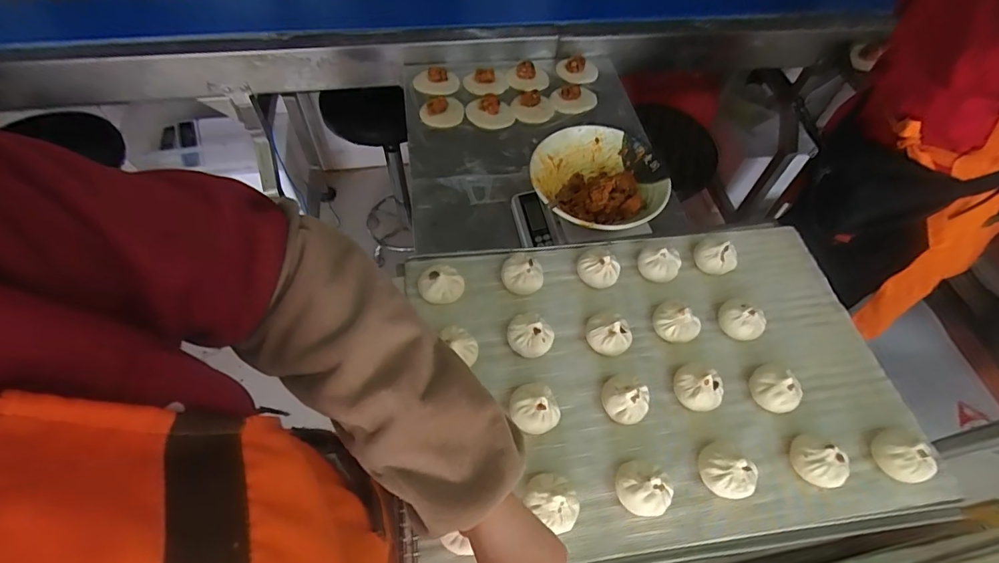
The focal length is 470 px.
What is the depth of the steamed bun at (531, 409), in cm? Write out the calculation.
Opposite edges: (508, 409), (560, 410)
Actual size ≈ 5.8 cm
Size in the image = √((560 − 508)² + (410 − 409)²) = 52 px
Distance from the camera = focal length × actual size ÷ size in the image = 470 × 5.8 ÷ 52 = 52.4 cm
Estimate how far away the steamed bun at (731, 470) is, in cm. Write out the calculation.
Opposite edges: (697, 470), (758, 471)
Actual size ≈ 6.5 cm
Size in the image = √((758 − 697)² + (471 − 470)²) = 61 px
Distance from the camera = focal length × actual size ÷ size in the image = 470 × 6.5 ÷ 61 = 50.1 cm
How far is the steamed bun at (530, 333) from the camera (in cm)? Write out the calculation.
Opposite edges: (506, 335), (554, 335)
Actual size ≈ 5.9 cm
Size in the image = 554 − 506 = 48 px
Distance from the camera = focal length × actual size ÷ size in the image = 470 × 5.9 ÷ 48 = 57.8 cm
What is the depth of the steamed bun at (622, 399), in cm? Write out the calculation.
Opposite edges: (624, 374), (624, 424)
Actual size ≈ 5.8 cm
Size in the image = 424 − 374 = 50 px
Distance from the camera = focal length × actual size ÷ size in the image = 470 × 5.8 ÷ 50 = 54.5 cm
